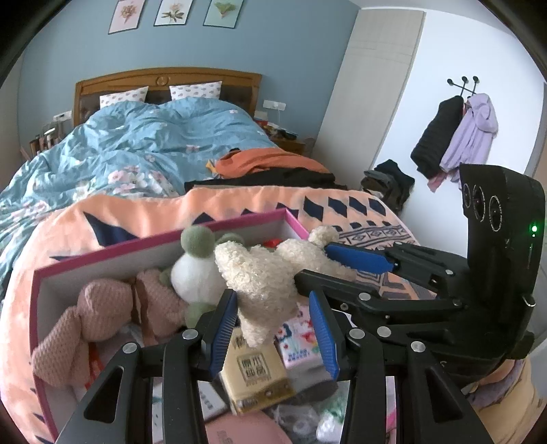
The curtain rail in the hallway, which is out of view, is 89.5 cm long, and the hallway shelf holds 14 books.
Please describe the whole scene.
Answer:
In the foreground, a black gripper holds a fluffy cream-coloured item over an open box containing soft toys and other assorted objects. The box rests on a patterned fabric in peach, white and dark blue. Behind it are a bed with a wooden headboard and blue bedding, three framed pictures on a blue-grey wall, and garments hanging from hooks on the right.
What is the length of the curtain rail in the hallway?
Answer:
89.5 cm
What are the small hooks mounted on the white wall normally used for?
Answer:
Hanging clothes
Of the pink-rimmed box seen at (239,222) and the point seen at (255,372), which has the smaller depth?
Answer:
The point seen at (255,372)
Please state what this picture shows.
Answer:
A black gripper holds a fluffy cream-coloured soft item above an open box of assorted items in a bedroom.
